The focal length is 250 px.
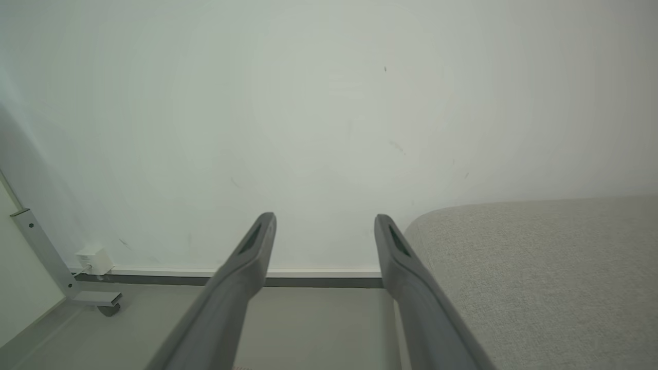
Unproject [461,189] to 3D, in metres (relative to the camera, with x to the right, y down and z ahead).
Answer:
(0.328, -0.038, 0.596)

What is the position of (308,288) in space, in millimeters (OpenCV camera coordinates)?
(-56, 269, 808)

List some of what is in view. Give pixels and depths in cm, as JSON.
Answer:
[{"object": "seat", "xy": [534, 272], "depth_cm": 28.3}]

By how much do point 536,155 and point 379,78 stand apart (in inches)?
15.35

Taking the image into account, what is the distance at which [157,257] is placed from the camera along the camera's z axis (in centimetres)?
84.9

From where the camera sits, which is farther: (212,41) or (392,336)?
(392,336)

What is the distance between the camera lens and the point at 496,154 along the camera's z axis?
0.55 metres

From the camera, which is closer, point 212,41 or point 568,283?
point 568,283

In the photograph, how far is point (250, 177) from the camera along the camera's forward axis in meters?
0.66

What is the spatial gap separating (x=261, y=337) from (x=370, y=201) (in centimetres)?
46.9

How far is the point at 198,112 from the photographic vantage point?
60.7 centimetres

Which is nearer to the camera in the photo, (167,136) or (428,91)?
(428,91)

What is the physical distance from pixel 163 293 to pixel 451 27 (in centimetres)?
111.2

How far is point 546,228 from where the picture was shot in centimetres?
34.2

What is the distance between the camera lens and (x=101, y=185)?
0.75 m

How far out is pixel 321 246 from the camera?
73.3 centimetres

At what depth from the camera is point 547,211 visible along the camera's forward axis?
0.38 m

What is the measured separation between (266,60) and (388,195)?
0.42 m
